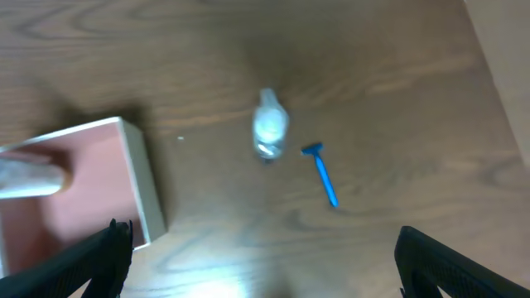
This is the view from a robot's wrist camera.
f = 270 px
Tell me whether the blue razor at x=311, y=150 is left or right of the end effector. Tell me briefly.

From what I can see, right.

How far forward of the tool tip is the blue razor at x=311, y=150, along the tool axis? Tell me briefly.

About 14.7 inches along the axis.

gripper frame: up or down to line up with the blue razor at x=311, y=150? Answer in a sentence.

Shift down.

